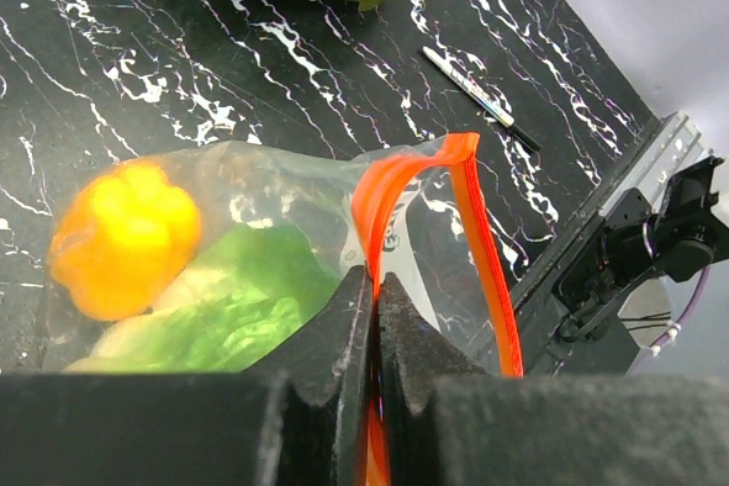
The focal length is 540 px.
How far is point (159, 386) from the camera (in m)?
0.034
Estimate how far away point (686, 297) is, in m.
0.611
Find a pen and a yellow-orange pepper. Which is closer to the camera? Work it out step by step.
Pen: pixel (465, 83), depth ≈ 55.0 cm
Yellow-orange pepper: pixel (127, 236), depth ≈ 26.9 cm
Comparison: 26.9 < 55.0
Closer to the camera: yellow-orange pepper
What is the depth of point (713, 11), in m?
0.632
